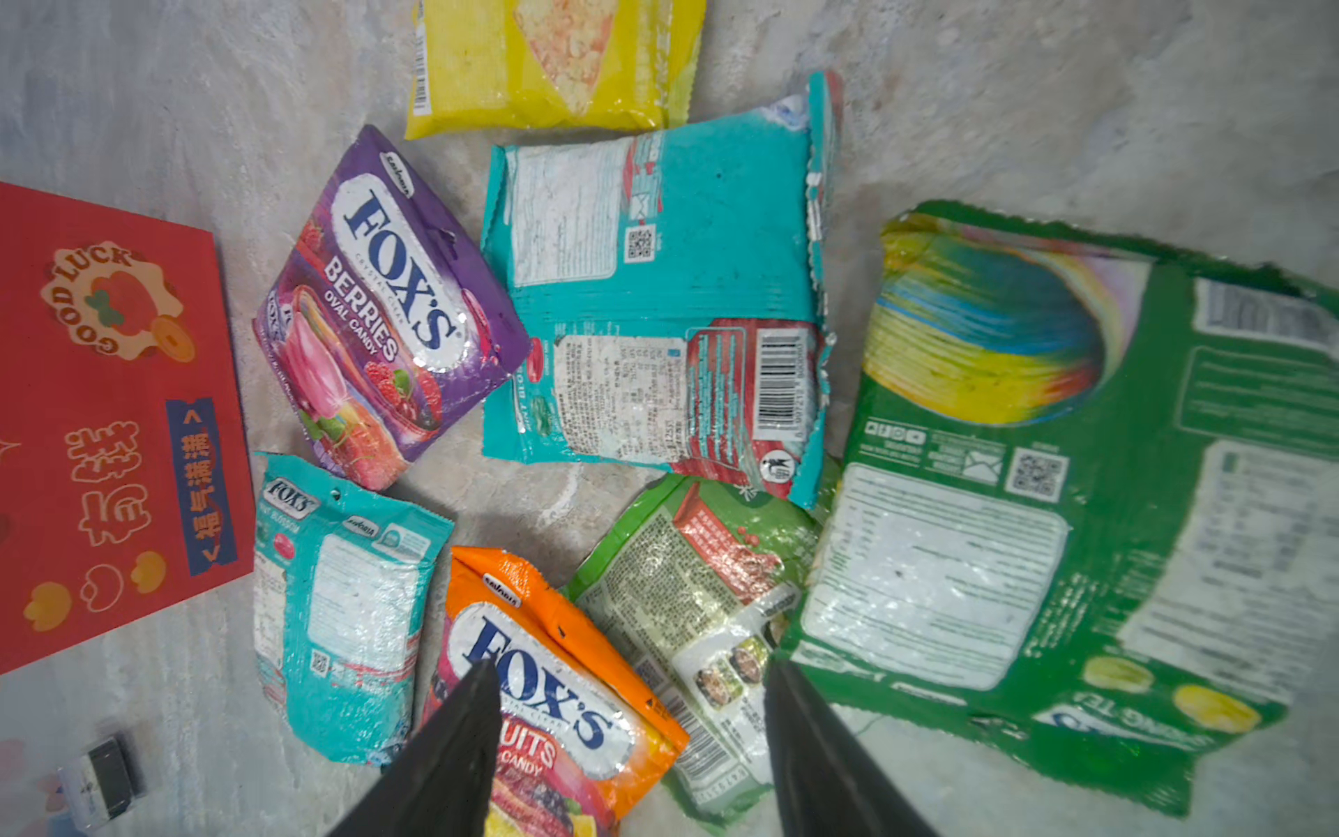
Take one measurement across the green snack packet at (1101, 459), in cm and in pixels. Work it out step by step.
Real size ≈ 15.7 cm
Edge pixels: (1026, 764), (1155, 243)
Size in pixels = √((1155 - 1026)² + (764 - 243)²) = 537 px
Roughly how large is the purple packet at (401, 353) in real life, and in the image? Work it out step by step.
Real size ≈ 12.0 cm
Edge pixels: (298, 239), (459, 417)
Size in pixels = √((459 - 298)² + (417 - 239)²) = 240 px
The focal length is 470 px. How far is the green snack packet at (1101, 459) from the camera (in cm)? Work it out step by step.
Depth = focal length · real size / size in pixels = 470 · 15.7 / 537 = 13.7 cm
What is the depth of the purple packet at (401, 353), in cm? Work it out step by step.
Depth = focal length · real size / size in pixels = 470 · 12.0 / 240 = 23.5 cm
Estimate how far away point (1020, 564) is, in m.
0.133
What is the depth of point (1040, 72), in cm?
15.1
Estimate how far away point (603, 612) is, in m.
0.211
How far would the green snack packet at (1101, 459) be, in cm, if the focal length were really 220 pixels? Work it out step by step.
Depth = focal length · real size / size in pixels = 220 · 15.7 / 537 = 6.4 cm
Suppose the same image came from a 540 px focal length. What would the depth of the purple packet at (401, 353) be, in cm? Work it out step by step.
Depth = focal length · real size / size in pixels = 540 · 12.0 / 240 = 27.0 cm
